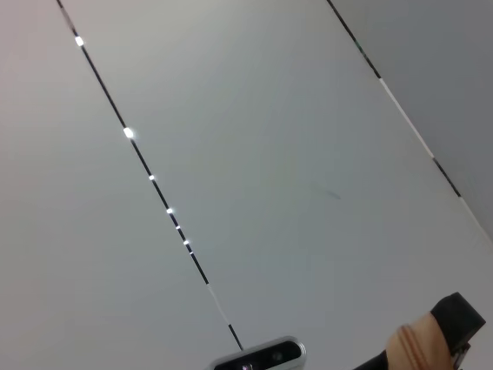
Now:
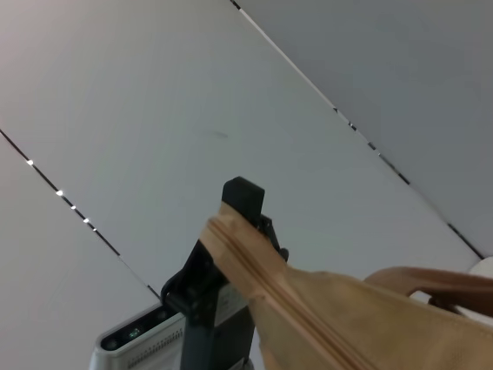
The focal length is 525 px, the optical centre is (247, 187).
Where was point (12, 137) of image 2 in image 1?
[142, 151]
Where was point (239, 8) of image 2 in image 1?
[379, 77]
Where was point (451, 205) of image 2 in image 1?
out of view
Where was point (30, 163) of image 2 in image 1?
[151, 178]
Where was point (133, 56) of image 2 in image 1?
[267, 101]
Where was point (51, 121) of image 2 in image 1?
[180, 145]
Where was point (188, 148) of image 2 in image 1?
[298, 198]
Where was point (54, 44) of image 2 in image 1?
[200, 77]
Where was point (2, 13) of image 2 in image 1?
[162, 41]
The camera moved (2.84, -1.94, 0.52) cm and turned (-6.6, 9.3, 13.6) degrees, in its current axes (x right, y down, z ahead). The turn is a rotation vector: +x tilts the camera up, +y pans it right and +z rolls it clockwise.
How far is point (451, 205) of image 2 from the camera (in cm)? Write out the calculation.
Match in image 1: out of view, so can't triangulate
Depth ≈ 77.4 cm
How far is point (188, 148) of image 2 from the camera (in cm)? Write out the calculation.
Match in image 1: (298, 198)
Lens distortion: small
With the camera's turn undone = (298, 198) rotated by (6.6, -9.3, -13.6) degrees = (207, 136)
Disparity in x = 207 − 188 = 19 px
Pixels from centre = 207 − 247 = -40 px
Depth = (focal length × move right − pixels from centre × move ahead) / disparity = (525 × 2.84 − (-40) × 0.52) / 19 = (1491 − (-20.8)) / 19 = 1511.8 / 19 = 79.6 cm
